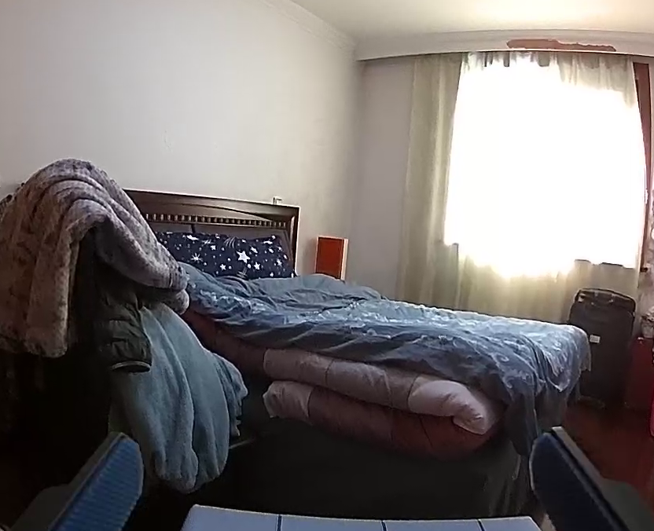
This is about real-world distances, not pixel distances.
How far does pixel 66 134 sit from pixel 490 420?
7.297 ft

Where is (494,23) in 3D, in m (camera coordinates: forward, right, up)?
(3.169, 1.240, 1.852)

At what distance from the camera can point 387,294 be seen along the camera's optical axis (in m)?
3.88

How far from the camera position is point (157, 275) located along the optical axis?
3.057 feet

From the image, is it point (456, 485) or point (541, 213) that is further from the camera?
point (541, 213)

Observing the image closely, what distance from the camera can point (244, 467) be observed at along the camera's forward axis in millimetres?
1165

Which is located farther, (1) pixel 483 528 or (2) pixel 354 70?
(2) pixel 354 70

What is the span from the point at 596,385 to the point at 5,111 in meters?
3.63

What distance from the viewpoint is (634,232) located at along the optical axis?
2841 millimetres

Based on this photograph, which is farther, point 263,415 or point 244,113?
point 244,113

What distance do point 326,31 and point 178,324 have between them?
11.029 feet

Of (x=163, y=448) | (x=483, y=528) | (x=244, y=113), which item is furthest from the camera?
(x=244, y=113)

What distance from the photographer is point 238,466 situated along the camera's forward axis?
117.9 cm

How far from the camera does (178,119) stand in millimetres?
2643

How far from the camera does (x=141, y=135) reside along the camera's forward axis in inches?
96.54

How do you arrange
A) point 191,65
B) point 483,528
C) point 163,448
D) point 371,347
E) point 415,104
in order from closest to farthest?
point 483,528
point 163,448
point 371,347
point 191,65
point 415,104

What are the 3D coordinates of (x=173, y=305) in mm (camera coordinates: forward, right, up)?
(1130, -373, -95)

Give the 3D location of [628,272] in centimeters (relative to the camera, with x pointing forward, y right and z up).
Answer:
(286.0, 206.8, -1.6)

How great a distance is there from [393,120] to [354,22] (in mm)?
896

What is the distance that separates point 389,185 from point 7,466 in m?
3.34

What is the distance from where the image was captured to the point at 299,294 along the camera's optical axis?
2.54 meters

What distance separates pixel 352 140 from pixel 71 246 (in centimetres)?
356.3

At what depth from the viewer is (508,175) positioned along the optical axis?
131.47 inches
